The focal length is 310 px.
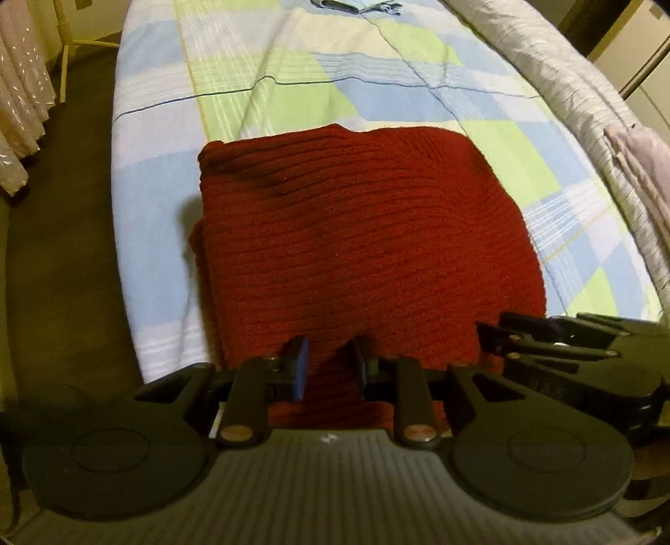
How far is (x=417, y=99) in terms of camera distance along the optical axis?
1.210 feet

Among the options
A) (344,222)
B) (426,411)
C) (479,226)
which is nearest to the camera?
(426,411)

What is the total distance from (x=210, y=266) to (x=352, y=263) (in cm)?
7.7

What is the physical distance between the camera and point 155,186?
0.695 feet

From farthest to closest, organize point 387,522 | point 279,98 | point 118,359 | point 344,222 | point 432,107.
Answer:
1. point 118,359
2. point 432,107
3. point 279,98
4. point 344,222
5. point 387,522

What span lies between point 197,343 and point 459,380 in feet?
0.499

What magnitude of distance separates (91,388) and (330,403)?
809 mm

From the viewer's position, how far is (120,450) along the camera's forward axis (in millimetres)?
48

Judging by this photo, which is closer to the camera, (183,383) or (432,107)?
(183,383)

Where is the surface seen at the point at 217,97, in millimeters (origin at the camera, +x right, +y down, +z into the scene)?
(-107, -167, 255)

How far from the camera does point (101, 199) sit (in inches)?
30.40

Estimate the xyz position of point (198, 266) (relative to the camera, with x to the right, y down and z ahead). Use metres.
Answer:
(-0.087, -0.004, 0.196)

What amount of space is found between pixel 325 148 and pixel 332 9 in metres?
0.456

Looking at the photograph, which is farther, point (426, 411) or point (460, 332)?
point (460, 332)

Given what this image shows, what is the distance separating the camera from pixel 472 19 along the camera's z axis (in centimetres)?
54.8

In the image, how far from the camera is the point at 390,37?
1.385 feet

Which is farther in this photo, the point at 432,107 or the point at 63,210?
the point at 63,210

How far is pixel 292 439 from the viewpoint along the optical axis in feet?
0.199

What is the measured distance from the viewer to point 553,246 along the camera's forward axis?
1.012 feet

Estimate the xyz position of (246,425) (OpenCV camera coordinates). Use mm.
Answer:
(-19, 35, 65)

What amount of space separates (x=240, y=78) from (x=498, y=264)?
0.296 meters

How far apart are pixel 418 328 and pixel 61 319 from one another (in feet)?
3.059

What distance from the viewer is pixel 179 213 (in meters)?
0.208
